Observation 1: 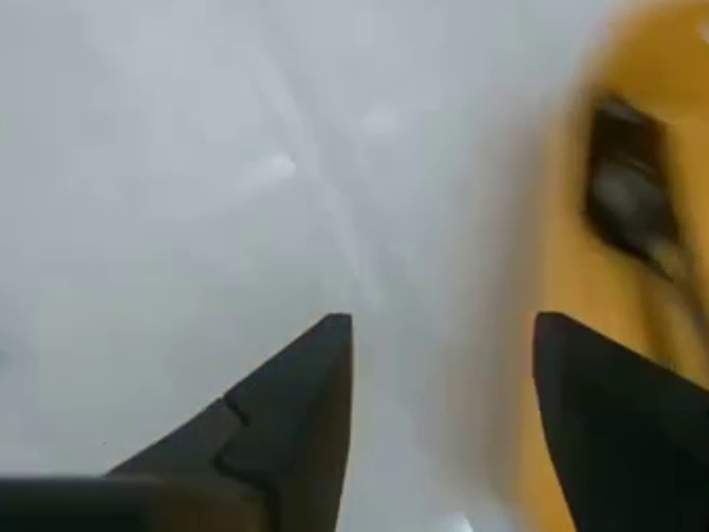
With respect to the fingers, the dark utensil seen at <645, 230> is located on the right.
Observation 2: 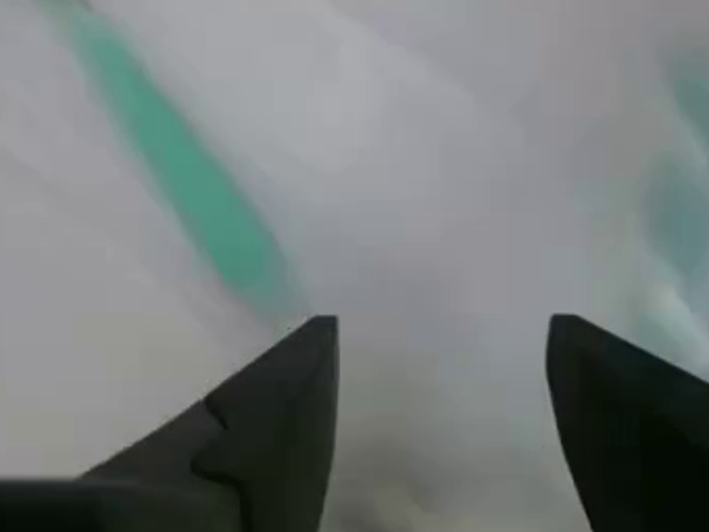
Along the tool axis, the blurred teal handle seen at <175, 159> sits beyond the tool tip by 12 centimetres.
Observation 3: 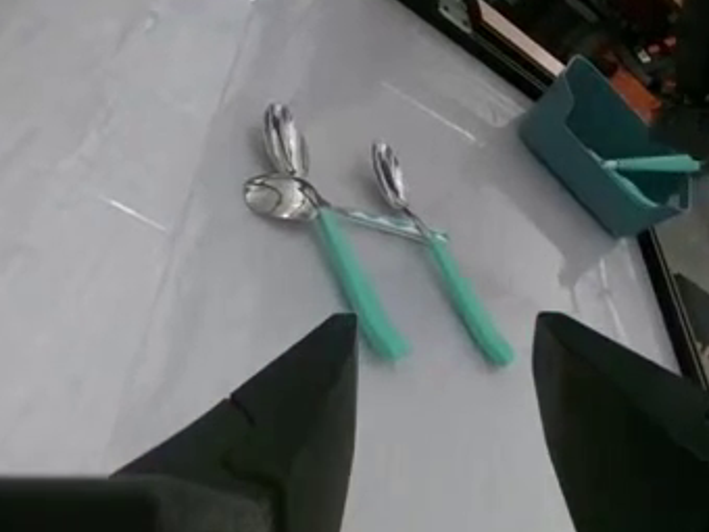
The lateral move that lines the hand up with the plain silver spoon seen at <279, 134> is 8 centimetres left.
